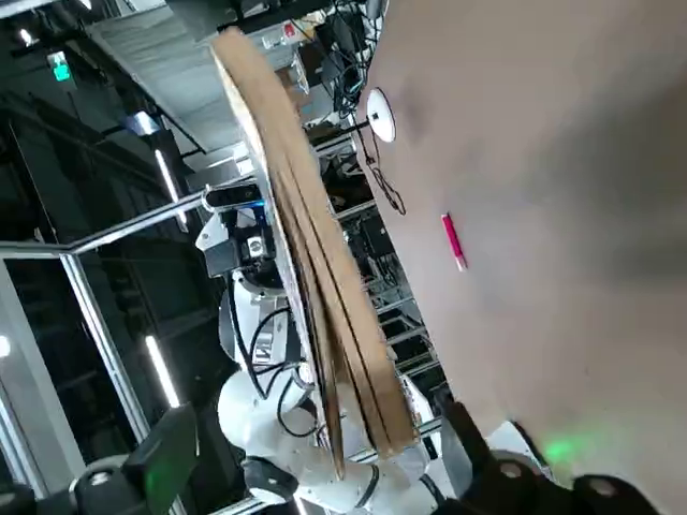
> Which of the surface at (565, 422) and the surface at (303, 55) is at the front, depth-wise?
the surface at (565, 422)
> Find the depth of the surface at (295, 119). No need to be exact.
17 cm
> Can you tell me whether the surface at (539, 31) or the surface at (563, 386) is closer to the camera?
the surface at (539, 31)
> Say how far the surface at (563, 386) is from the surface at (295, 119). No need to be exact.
69 cm
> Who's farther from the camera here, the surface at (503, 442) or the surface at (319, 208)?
the surface at (503, 442)
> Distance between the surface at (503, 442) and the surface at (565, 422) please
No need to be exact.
31 cm
